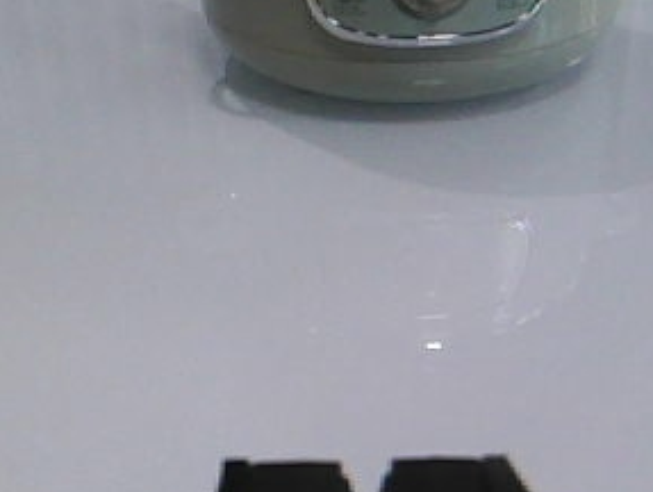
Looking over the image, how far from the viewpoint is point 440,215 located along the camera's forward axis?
1.673 feet

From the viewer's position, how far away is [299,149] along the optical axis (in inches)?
22.73

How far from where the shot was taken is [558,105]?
61.4 centimetres

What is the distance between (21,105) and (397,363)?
321 millimetres

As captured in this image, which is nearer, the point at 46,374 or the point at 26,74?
the point at 46,374

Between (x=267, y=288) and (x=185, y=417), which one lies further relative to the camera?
(x=267, y=288)

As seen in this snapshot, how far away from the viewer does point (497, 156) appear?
563 mm

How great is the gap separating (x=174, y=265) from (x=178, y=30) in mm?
297

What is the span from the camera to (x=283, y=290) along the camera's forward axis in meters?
0.459

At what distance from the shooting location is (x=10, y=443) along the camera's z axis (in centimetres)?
38.3

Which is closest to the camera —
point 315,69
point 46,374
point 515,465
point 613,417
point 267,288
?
point 515,465

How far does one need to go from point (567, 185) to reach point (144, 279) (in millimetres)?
206

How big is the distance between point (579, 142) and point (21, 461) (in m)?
0.328

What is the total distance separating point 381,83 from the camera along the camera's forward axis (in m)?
0.578

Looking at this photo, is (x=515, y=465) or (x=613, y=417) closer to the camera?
(x=515, y=465)

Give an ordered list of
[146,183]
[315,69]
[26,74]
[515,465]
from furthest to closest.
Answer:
[26,74] → [315,69] → [146,183] → [515,465]

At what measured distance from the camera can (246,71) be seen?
2.196 ft

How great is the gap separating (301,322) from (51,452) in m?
0.109

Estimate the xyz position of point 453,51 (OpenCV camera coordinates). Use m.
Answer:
(0.064, -0.098, 0.564)

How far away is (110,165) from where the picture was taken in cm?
56.6

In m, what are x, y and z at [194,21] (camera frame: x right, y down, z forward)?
(-0.088, -0.149, 0.748)

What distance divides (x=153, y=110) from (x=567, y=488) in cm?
35.5

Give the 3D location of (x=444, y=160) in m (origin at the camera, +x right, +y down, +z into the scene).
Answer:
(0.059, -0.043, 0.559)
